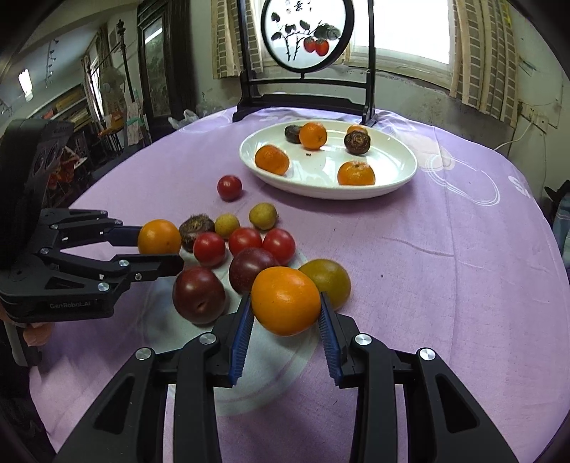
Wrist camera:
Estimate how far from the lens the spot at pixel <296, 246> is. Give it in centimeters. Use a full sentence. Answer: The spot at pixel <296, 246> appears at a camera distance of 20.1 cm.
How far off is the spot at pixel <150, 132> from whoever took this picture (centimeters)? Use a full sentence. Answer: The spot at pixel <150, 132> sits 150.9 cm from the camera.
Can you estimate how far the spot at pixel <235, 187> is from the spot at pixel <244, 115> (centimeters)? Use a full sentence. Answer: The spot at pixel <244, 115> and the spot at pixel <235, 187> are 41.8 cm apart.
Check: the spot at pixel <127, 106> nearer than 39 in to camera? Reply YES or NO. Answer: NO
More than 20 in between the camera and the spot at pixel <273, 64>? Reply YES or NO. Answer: YES
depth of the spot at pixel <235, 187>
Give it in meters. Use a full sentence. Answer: The camera sees the spot at pixel <235, 187> at a depth of 0.247 m.
